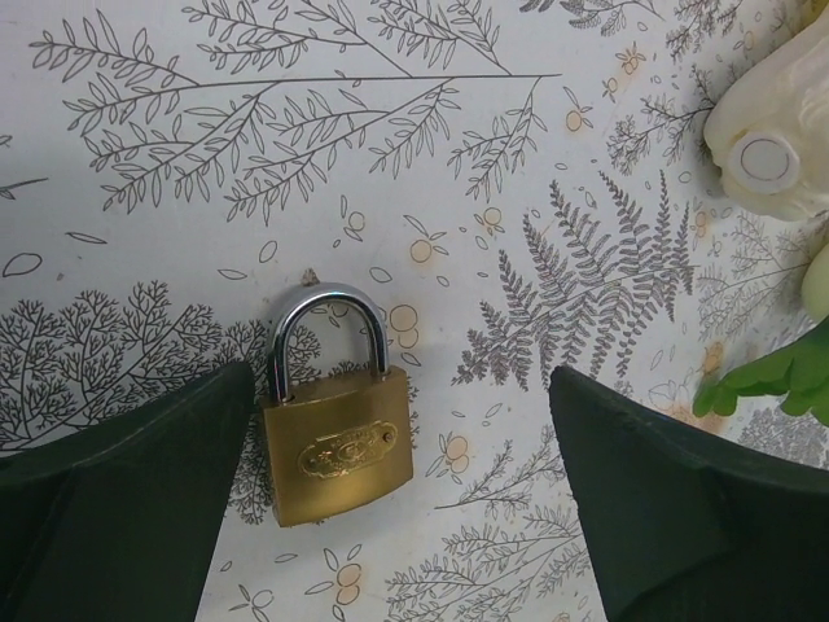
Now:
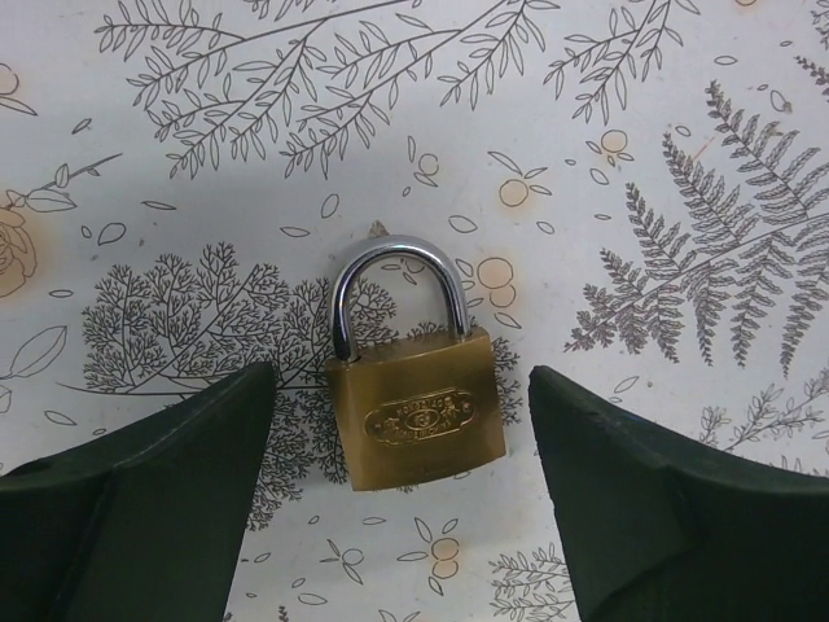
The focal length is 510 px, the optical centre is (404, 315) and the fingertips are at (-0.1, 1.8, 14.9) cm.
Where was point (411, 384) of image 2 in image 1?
[344, 419]
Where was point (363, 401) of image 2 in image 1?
[299, 437]
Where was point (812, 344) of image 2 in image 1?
[606, 373]
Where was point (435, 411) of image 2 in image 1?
[364, 442]
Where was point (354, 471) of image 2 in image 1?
[282, 506]
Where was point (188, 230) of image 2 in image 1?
[118, 266]
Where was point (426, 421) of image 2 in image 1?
[355, 452]
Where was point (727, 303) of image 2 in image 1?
[558, 344]
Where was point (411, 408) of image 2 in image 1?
[343, 441]
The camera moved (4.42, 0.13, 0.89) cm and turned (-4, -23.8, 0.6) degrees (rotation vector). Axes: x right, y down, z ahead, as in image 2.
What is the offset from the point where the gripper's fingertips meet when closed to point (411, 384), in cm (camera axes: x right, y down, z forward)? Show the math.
Same point in image 1: (344, 419)
Lens distortion: small
Corrected for the turn = (344, 419) rotated by (4, 23.8, -0.6) degrees = (561, 385)
Disparity in x = 561 − 411 = 150 px
Pixels from centre = 561 − 404 = 157 px
Depth = (focal length × move right − pixels from centre × move ahead) / disparity = (510 × 4.42 − 157 × 0.89) / 150 = (2254.2 − 139.73) / 150 = 2114.47 / 150 = 14.1 cm
Right of the camera = (x − centre x) × depth / focal length = (411 − 404) × 14.1 / 510 = 0.2 cm
Down from the camera = (y − centre y) × depth / focal length = (384 − 315) × 14.1 / 510 = 1.9 cm
Offset = (right, down, depth) − fingertips = (0.2, 1.9, 14.1) − (-0.1, 1.8, 14.9) = (0.3, 0.1, -0.8) cm
If I closed now, would that point be between the fingertips? yes
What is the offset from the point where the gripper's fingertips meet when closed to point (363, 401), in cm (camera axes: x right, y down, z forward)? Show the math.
Same point in image 1: (299, 437)
Lens distortion: small
Corrected for the turn = (299, 437) rotated by (4, 23.8, -0.6) degrees = (515, 400)
Disparity in x = 515 − 363 = 152 px
Pixels from centre = 515 − 404 = 111 px
Depth = (focal length × move right − pixels from centre × move ahead) / disparity = (510 × 4.42 − 111 × 0.89) / 152 = (2254.2 − 98.79) / 152 = 2155.41 / 152 = 14.2 cm
Right of the camera = (x − centre x) × depth / focal length = (363 − 404) × 14.2 / 510 = -1.1 cm
Down from the camera = (y − centre y) × depth / focal length = (401 − 315) × 14.2 / 510 = 2.4 cm
Offset = (right, down, depth) − fingertips = (-1.1, 2.4, 14.2) − (-0.1, 1.8, 14.9) = (-1.0, 0.6, -0.7) cm
If I closed now, would that point be between the fingertips? yes
